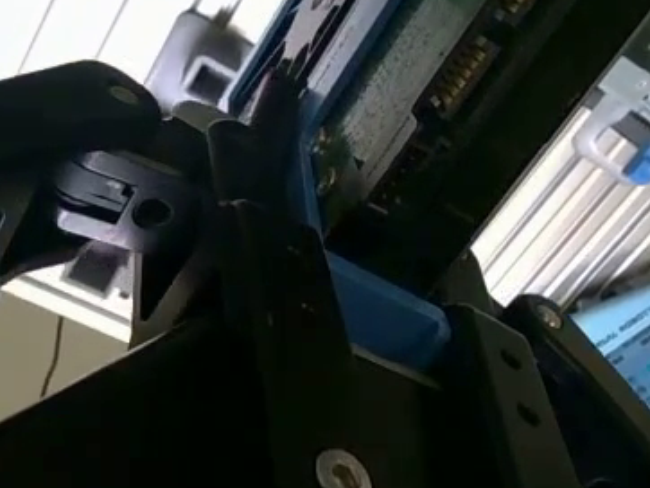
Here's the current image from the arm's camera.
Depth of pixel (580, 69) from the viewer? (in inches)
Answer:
4.3 inches.
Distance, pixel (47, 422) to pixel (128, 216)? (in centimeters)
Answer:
4.5 centimeters.
